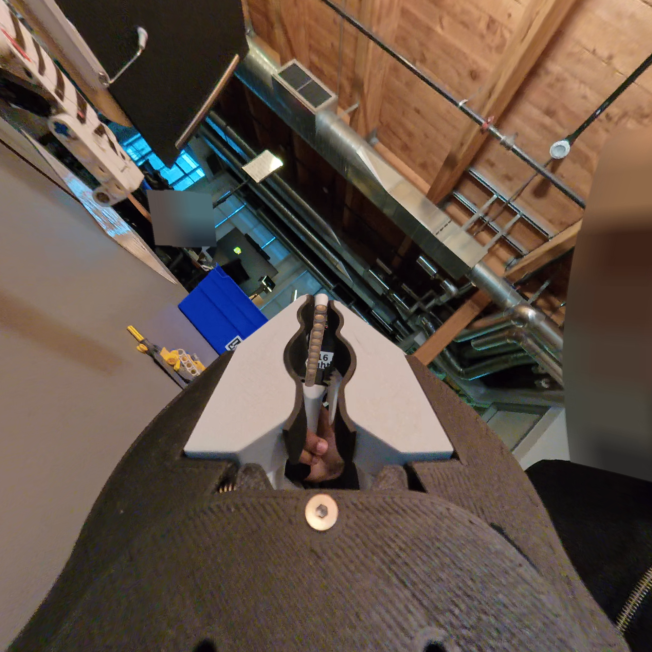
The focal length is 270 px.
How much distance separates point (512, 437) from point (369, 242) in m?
3.551

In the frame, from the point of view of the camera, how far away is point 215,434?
6.8cm

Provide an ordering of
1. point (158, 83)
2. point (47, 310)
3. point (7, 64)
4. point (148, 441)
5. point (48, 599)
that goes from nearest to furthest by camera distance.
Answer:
point (48, 599) < point (148, 441) < point (7, 64) < point (47, 310) < point (158, 83)

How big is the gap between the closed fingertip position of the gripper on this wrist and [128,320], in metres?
0.217

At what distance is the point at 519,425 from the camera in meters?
3.140

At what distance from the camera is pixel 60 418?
4.70 inches

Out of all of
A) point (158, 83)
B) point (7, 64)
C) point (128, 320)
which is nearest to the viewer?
point (7, 64)

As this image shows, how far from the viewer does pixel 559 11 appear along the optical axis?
5.181 ft

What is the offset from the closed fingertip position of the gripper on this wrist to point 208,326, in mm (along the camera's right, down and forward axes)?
(-206, 15, 327)

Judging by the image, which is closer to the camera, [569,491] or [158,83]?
[569,491]

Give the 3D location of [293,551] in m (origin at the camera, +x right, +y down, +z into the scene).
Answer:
(-0.005, 0.037, 0.045)

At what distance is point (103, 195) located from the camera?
4.82 inches

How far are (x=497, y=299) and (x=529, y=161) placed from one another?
1226 millimetres

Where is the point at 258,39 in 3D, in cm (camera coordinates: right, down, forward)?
(-94.8, -403.2, 384.6)

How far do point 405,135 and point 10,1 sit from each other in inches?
146.57

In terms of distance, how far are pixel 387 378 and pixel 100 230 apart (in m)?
0.543

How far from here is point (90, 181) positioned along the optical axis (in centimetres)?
377.7

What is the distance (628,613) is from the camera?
7.08 inches

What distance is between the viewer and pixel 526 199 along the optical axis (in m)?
2.658

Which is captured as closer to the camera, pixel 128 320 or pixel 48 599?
pixel 48 599

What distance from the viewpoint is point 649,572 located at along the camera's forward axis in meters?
0.191

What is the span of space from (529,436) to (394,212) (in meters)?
2.648

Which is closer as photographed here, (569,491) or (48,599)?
(48,599)

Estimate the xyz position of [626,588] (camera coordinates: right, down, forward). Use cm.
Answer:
(21.0, 18.3, 19.1)

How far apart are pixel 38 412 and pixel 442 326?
327.0cm

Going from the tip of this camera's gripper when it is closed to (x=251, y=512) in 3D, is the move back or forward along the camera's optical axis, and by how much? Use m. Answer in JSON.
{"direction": "back", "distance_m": 0.103}

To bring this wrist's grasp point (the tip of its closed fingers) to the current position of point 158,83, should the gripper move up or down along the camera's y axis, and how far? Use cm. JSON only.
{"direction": "up", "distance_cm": 31.5}
